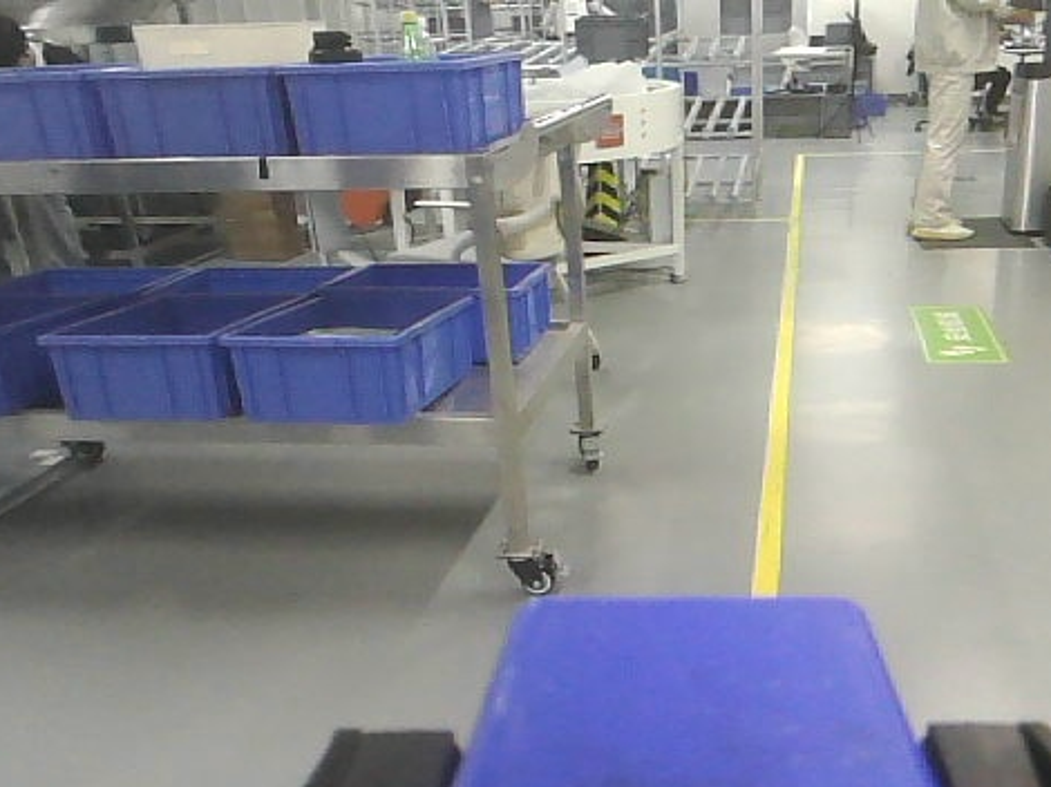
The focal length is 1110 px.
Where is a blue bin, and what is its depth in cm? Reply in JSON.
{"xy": [345, 356], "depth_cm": 197.6}
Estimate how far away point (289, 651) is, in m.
2.018
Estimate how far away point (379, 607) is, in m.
2.163
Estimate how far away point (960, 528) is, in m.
2.348
